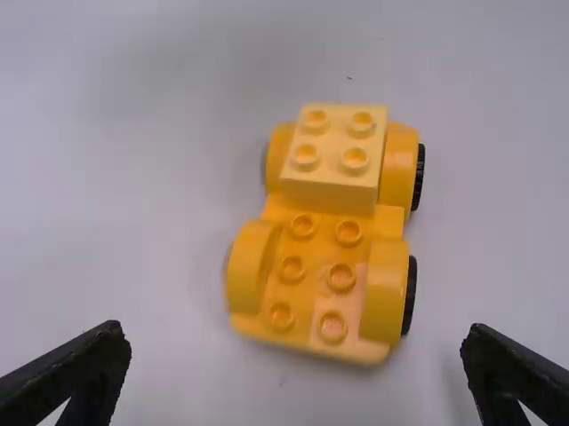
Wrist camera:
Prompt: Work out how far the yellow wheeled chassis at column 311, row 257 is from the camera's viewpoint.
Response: Roughly 11.8 cm from the viewpoint.

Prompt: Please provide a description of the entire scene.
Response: A yellow-orange toy vehicle base with black wheels rests on a plain, pale surface, with a lighter yellow brick attached towards its far end. Two dark gripper fingers extend into view from the lower left and lower right corners.

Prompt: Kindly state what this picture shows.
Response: The picture shows a studded yellow toy vehicle with a paler brick on top, viewed from above between two dark gripper fingers.

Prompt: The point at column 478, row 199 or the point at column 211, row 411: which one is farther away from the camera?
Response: The point at column 478, row 199 is further.

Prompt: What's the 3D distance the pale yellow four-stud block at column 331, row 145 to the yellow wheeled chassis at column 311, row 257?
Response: About 4.0 cm apart.

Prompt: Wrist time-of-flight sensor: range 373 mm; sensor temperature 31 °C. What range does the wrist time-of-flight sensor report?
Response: The wrist time-of-flight sensor reports a range of 373 mm.

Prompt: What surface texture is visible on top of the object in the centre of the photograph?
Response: Rounded, raised studs

